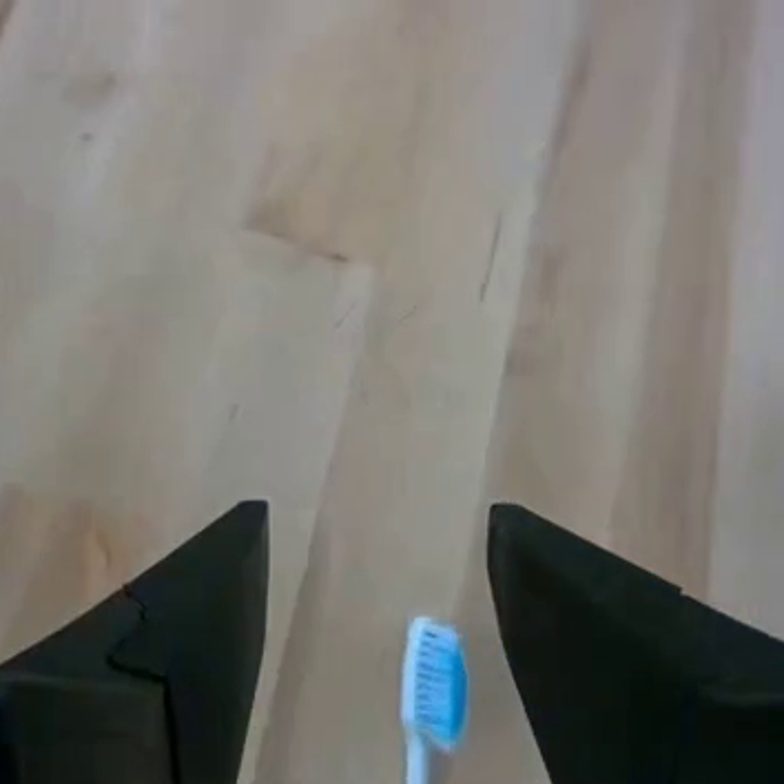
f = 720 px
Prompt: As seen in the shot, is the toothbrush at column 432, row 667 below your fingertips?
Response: Yes

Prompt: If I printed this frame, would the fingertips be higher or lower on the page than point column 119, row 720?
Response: Higher

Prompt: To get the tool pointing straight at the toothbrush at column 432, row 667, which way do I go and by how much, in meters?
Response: Right by 0.021 m, down by 0.075 m

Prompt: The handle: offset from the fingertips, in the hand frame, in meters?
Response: Right by 0.019 m, down by 0.102 m, forward by 0.055 m

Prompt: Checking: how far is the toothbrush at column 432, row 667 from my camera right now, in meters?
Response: 0.190 m

